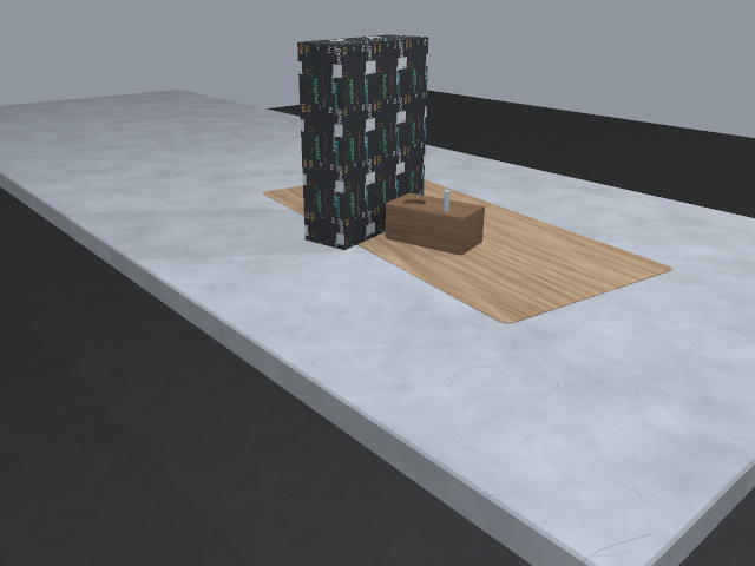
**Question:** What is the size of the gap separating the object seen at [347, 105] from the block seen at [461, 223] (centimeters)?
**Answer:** approximately 1.1 cm

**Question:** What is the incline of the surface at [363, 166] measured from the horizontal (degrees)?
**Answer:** approximately 90°

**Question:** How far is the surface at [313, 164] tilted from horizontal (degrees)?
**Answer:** approximately 90°

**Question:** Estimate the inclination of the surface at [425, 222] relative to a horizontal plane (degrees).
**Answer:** approximately 90°

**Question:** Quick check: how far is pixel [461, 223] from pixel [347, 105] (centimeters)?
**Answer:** approximately 17.8 cm

